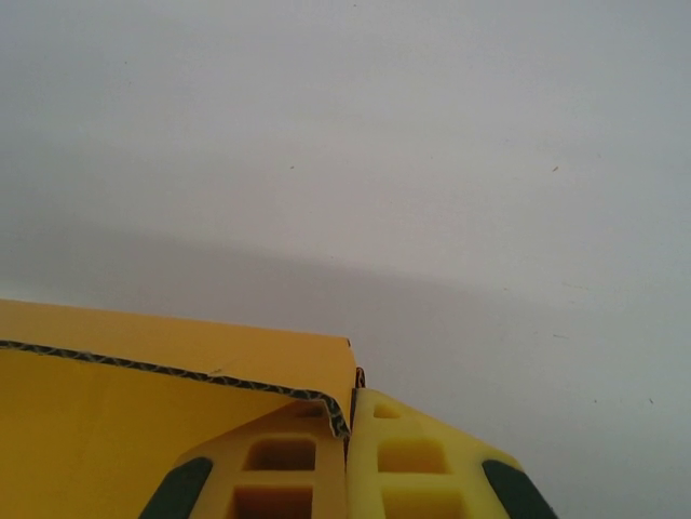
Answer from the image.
1. Please report the distance between the lens and the point at column 293, row 435. In centimetres, please. Use a full sentence.
The camera depth at the point at column 293, row 435 is 7 cm.
2. Please report the distance between the lens and the point at column 629, row 447. In centimetres, please. Use a full sentence.
The camera depth at the point at column 629, row 447 is 19 cm.
3. Please report the distance between the lens and the point at column 349, row 280. In centimetres, please. Use a full sentence.
The camera depth at the point at column 349, row 280 is 23 cm.
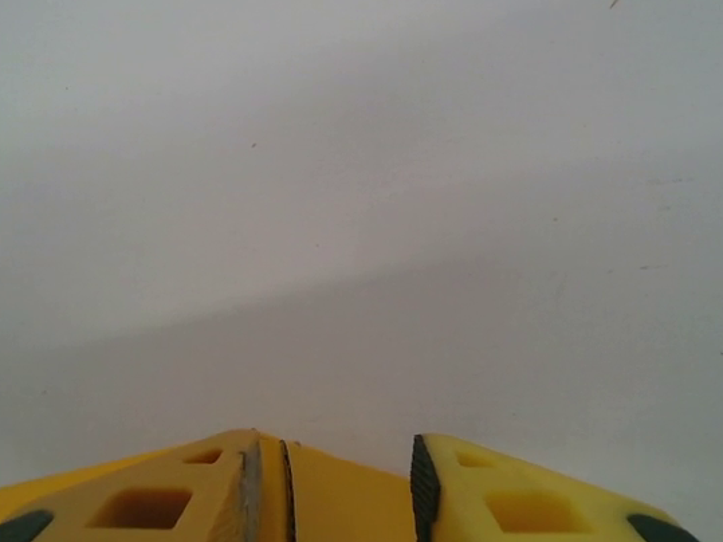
4. Please report the distance between the lens and the point at column 59, row 236. In centimetres, please. Use a full sentence.
The camera depth at the point at column 59, row 236 is 29 cm.
5. Please report the distance between the lens and the point at column 679, row 107. In centimetres, please. Use a full sentence.
The camera depth at the point at column 679, row 107 is 20 cm.
6. Please report the distance between the lens and the point at column 65, row 133. In centimetres, please. Use a full sentence.
The camera depth at the point at column 65, row 133 is 32 cm.
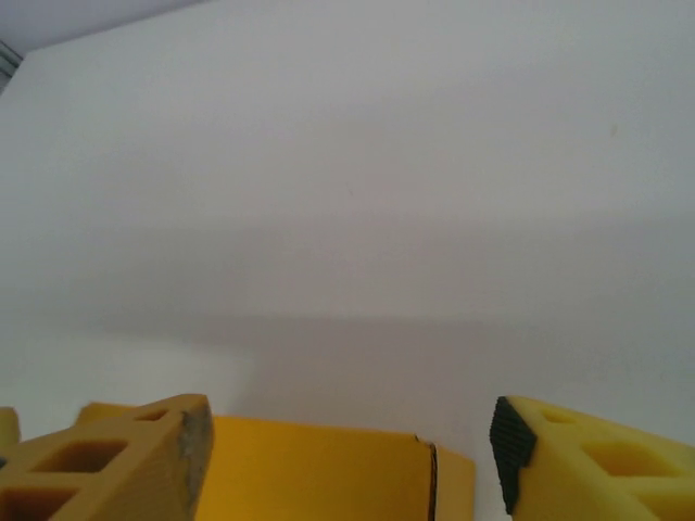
7. Please report the distance between the lens and the point at column 412, row 56. In centimetres, please. Use a full sentence.
The camera depth at the point at column 412, row 56 is 35 cm.
8. Please report the distance between the lens and the point at column 425, row 195. In centimetres, please. Use a full sentence.
The camera depth at the point at column 425, row 195 is 29 cm.
9. Please report the distance between the lens and the point at column 470, row 131. In centimetres, please. Use a full sentence.
The camera depth at the point at column 470, row 131 is 30 cm.
